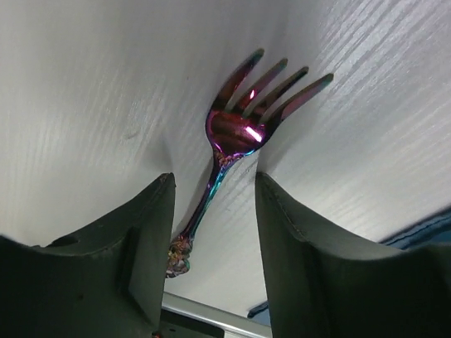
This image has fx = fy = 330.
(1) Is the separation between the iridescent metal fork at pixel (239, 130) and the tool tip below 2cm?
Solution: no
